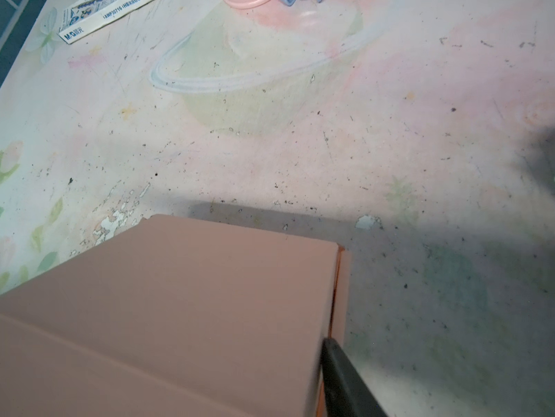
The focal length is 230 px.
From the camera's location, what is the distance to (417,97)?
197 mm

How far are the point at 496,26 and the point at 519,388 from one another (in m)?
0.24

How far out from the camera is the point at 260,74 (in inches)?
9.65

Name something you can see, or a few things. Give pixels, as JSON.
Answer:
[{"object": "box", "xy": [185, 288]}]

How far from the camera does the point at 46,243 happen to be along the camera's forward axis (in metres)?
0.25

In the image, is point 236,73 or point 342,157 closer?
point 342,157

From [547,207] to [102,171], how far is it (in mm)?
388

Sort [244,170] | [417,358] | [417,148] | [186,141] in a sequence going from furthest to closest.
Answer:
1. [186,141]
2. [244,170]
3. [417,148]
4. [417,358]

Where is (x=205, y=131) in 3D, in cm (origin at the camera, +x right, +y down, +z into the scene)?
(-7.3, -7.2, 24.1)

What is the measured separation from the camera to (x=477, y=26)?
0.665 ft

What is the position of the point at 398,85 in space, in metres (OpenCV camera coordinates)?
(0.102, -0.096, 0.204)

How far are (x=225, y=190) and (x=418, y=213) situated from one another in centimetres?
15.6

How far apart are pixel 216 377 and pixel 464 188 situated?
0.19 m

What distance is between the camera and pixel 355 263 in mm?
172

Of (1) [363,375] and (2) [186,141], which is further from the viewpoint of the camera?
(2) [186,141]

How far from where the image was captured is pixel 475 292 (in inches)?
5.94

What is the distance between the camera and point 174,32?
0.30m

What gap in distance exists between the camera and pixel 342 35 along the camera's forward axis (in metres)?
0.23
